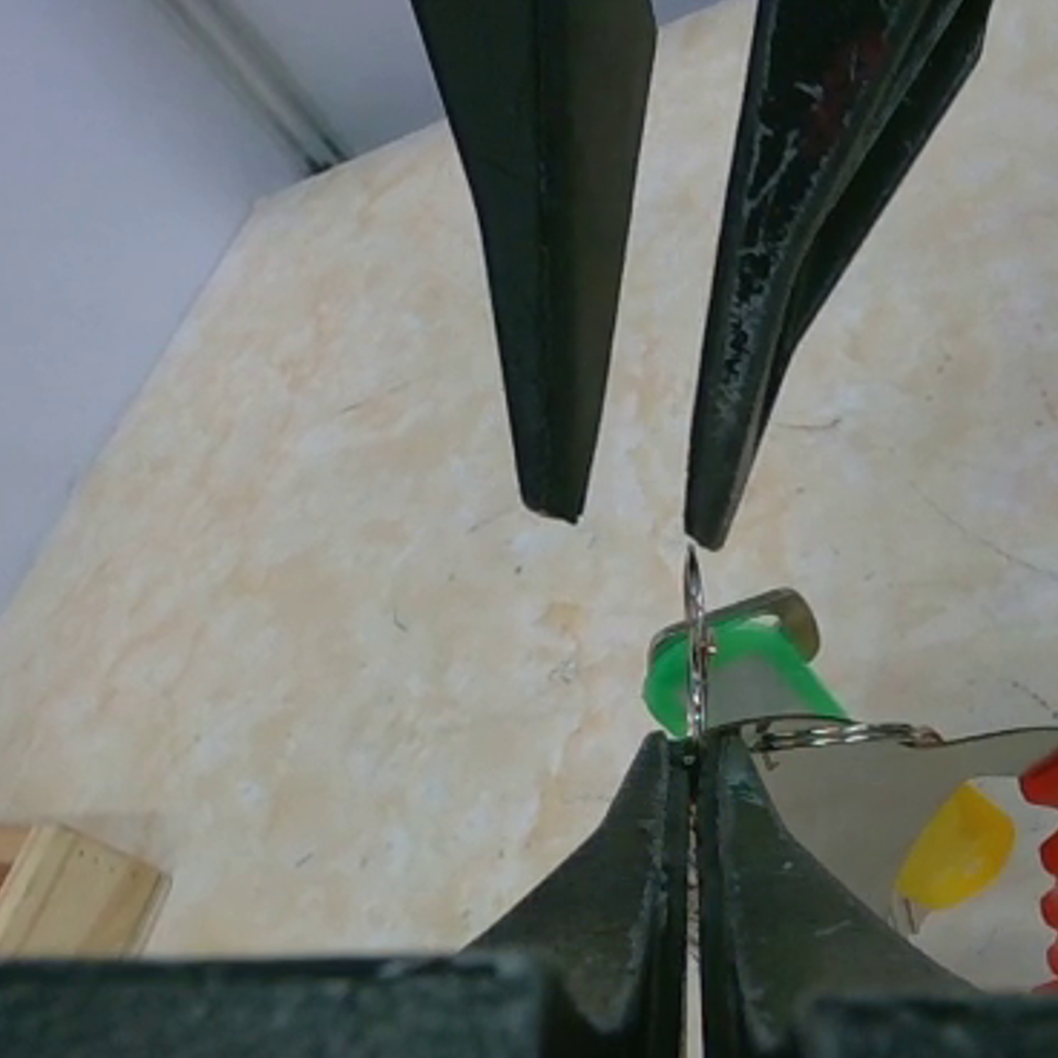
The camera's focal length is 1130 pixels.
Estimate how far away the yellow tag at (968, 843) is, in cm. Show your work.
Real span ≈ 2.1 cm
Endpoints: (919, 905), (996, 809)
Apparent span = √((996 − 919)² + (905 − 809)²) = 123 px
Depth = focal length × real span / apparent span = 1130 × 2.1 / 123 = 19.3 cm
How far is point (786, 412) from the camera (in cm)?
41.2
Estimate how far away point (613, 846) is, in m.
0.104
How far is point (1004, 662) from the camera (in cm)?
31.0
